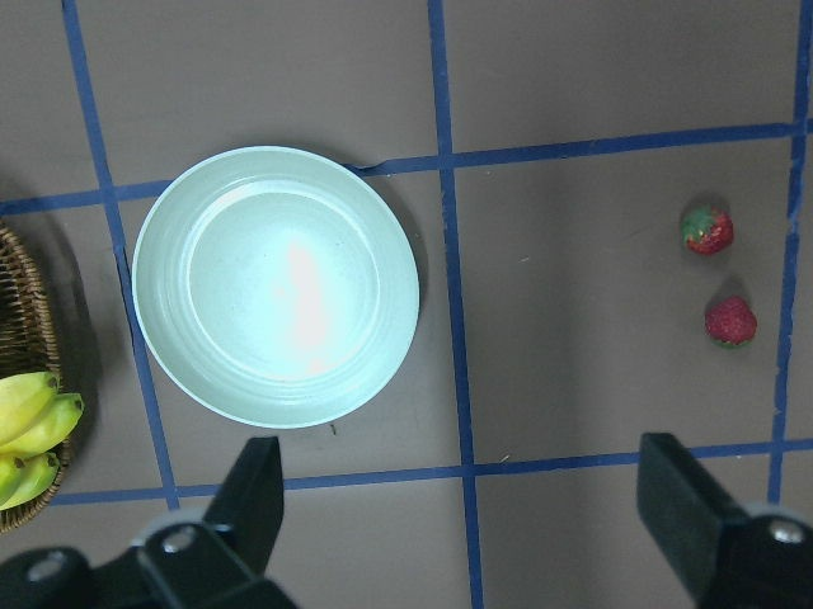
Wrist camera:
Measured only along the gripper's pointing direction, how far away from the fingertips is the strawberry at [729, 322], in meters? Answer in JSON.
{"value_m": 0.250}
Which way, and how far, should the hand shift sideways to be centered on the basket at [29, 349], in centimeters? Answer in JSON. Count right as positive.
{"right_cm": -30.0}
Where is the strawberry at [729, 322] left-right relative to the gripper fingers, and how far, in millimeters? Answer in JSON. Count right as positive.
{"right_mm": 197}
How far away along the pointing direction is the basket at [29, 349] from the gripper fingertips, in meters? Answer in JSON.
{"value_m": 0.261}
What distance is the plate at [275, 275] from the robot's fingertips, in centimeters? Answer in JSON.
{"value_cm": 29.2}
